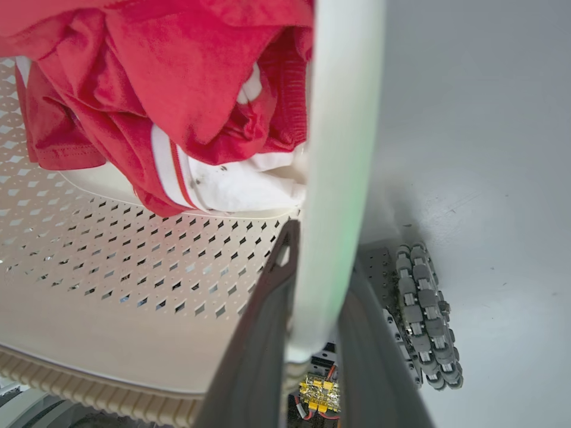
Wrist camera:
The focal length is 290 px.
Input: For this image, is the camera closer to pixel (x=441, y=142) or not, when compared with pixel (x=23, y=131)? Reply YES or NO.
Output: NO.
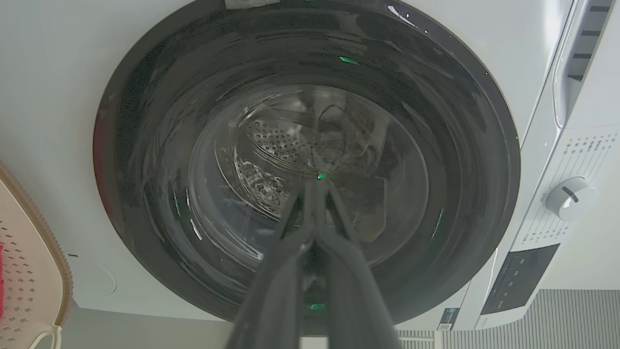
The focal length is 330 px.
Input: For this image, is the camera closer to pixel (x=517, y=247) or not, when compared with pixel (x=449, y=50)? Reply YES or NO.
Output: NO.
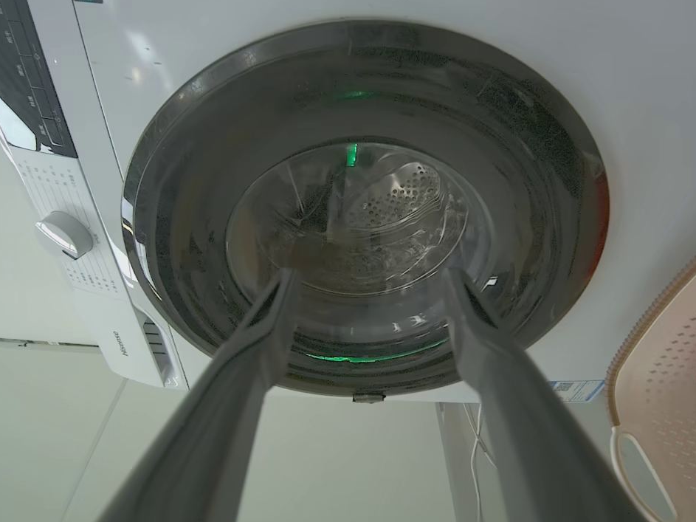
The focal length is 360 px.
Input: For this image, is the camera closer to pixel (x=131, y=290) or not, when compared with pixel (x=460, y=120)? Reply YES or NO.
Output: NO.
